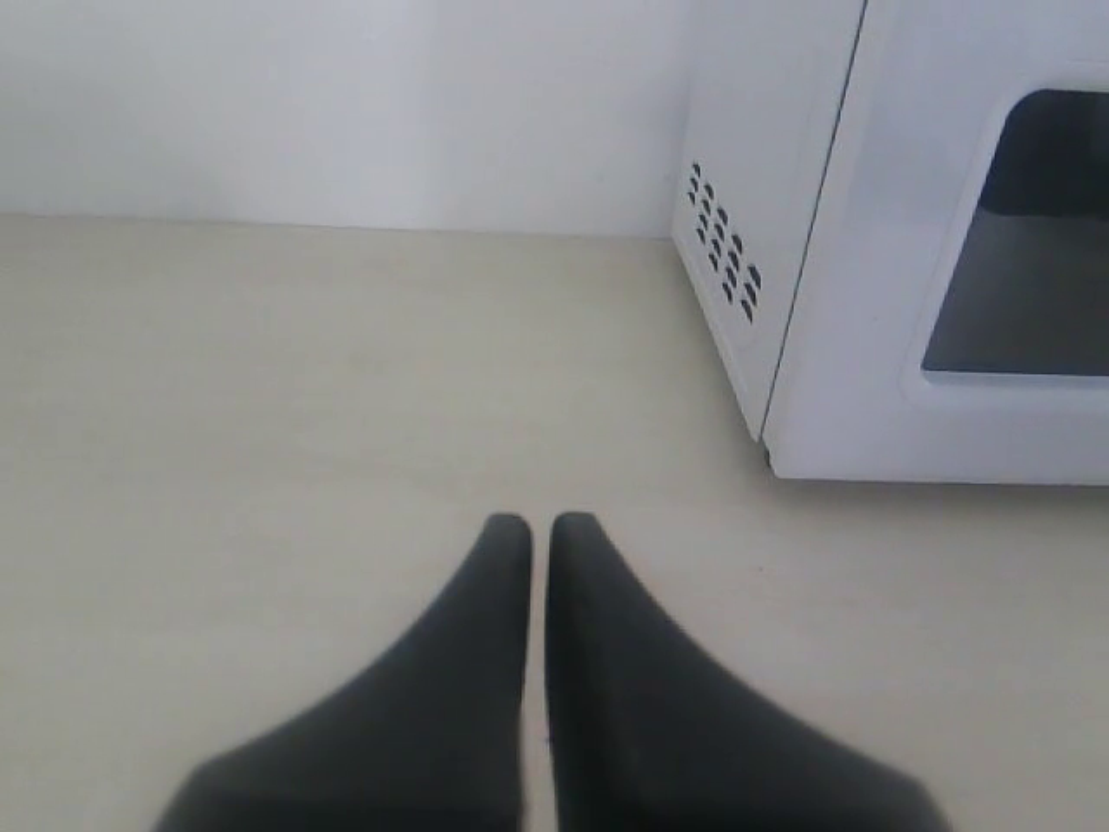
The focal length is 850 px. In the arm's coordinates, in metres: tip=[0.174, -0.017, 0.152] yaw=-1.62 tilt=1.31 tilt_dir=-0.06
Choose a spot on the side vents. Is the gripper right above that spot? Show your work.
Side vents: at (726, 240)
Going straight down, the gripper lands: below the picture
Gap right in the picture ≈ 0.103 m
Gap up in the picture ≈ 0.370 m
Picture right, in the arm's axes = (cos(yaw), sin(yaw)) = (cos(-1.62), sin(-1.62)) = (-0.049, -0.999)
Picture up, in the arm's axes = (-sin(yaw), cos(yaw)) = (0.999, -0.049)
Move = gap right · picture right + gap up · picture up = 0.103 · (-0.049, -0.999) + 0.370 · (0.999, -0.049) = (0.365, -0.121) m
New position = tip + move = (0.174, -0.017) + (0.365, -0.121) = (0.539, -0.138) m
Length of the move = √(0.365² + (-0.121)²) = 0.385 m
Lined up (within 0.02 m)? 0.385 ≥ 0.02, so no
